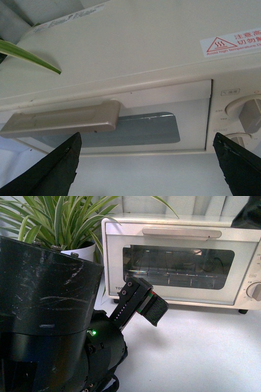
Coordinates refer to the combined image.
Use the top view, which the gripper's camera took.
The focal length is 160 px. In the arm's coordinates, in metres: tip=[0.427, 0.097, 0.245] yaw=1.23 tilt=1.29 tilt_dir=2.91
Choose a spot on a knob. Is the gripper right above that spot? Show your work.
Knob: at (249, 111)
Spot straight below the gripper: (143, 137)
Error right in the picture ≈ 0.080 m
Error up in the picture ≈ 0.033 m
Picture right, in the arm's axes = (cos(yaw), sin(yaw)) = (cos(1.23), sin(1.23)) = (0.334, 0.942)
Picture up, in the arm's axes = (-sin(yaw), cos(yaw)) = (-0.942, 0.334)
Move = error right × picture right + error up × picture up = 0.080 × (0.334, 0.942) + 0.033 × (-0.942, 0.334) = (-0.004, 0.086) m
New position = tip + move = (0.427, 0.097) + (-0.004, 0.086) = (0.423, 0.183) m
Length of the move = √((-0.004)² + 0.086²) = 0.086 m
Lined up (within 0.02 m)? 0.086 ≥ 0.02, so no
